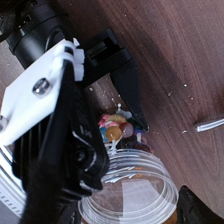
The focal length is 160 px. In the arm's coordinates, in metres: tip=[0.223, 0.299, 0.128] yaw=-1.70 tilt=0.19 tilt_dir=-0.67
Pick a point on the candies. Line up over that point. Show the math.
Candies: pixel (114, 133)
Going straight down, the gripper lands at: (118, 130)
Offset right in the image ≈ -0.006 m
Offset up in the image ≈ 0.022 m
Image right, in the arm's axes = (cos(yaw), sin(yaw)) = (cos(-1.70), sin(-1.70)) = (-0.129, -0.992)
Image up, in the arm's axes = (-sin(yaw), cos(yaw)) = (0.992, -0.129)
Move = offset right * image right + offset up * image up = -0.006 * (-0.129, -0.992) + 0.022 * (0.992, -0.129) = (0.023, 0.003) m
New position = tip + move = (0.223, 0.299) + (0.023, 0.003) = (0.246, 0.302) m
Distance to move = sqrt(0.023^2 + 0.003^2) = 0.023 m
Already lined up (within 0.02 m)? 0.023 >= 0.02, so no
